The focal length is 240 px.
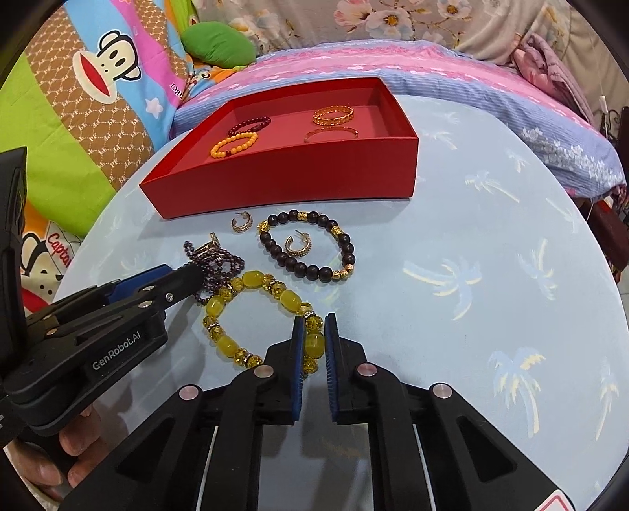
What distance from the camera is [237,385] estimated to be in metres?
0.067

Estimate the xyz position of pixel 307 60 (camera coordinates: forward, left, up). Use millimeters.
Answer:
(548, 26, 620)

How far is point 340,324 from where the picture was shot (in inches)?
4.97

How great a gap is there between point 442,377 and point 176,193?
0.771 feet

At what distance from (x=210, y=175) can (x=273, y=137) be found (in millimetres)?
149

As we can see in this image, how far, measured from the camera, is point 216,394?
68 millimetres

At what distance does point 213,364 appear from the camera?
0.123m

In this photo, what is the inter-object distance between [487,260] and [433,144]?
15.2 centimetres

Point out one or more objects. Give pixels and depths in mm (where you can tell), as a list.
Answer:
- yellow bead bracelet [251, 315]
- table [471, 236]: 141 mm

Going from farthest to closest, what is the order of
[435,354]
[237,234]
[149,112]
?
1. [149,112]
2. [237,234]
3. [435,354]

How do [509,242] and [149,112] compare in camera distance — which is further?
[149,112]

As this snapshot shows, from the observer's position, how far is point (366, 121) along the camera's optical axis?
0.266 metres

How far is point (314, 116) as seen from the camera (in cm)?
27.8

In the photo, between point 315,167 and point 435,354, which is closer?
point 435,354

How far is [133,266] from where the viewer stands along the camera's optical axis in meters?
0.187

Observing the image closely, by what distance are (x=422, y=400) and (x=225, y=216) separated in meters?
0.192

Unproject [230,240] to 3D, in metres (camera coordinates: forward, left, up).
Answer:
(0.179, 0.065, 0.018)

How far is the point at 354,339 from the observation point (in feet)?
0.395
